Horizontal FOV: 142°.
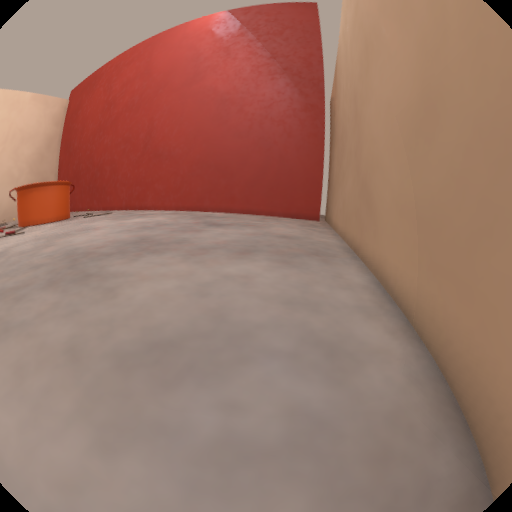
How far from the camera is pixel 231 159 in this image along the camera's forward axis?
132.8 cm

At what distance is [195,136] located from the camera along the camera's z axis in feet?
4.411

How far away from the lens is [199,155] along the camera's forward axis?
1.376m

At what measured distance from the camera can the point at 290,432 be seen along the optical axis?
0.244 feet

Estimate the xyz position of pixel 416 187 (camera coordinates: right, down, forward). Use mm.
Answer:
(184, -78, 177)

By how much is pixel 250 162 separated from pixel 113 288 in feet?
4.249

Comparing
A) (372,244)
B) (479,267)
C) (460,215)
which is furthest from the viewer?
(372,244)

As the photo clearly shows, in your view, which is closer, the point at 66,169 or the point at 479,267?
the point at 479,267

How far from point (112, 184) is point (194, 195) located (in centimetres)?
105.5

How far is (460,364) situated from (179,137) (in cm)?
181.2

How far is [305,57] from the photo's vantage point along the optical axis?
0.981 m

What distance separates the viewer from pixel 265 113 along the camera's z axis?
46.64 inches

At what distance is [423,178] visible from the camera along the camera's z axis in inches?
6.27

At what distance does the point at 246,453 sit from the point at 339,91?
116.9 cm

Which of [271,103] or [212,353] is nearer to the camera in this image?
[212,353]

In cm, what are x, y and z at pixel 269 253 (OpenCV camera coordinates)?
(2.7, -0.5, 40.8)

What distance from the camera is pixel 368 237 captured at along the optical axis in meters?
0.367

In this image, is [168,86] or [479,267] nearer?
[479,267]

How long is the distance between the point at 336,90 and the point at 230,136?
2.571 feet

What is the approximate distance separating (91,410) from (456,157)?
30.5 centimetres

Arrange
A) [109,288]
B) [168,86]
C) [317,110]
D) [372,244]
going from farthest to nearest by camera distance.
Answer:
[168,86]
[317,110]
[372,244]
[109,288]

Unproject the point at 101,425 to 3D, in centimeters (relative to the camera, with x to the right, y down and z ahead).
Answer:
(-7.8, 8.6, 5.7)

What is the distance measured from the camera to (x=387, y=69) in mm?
187
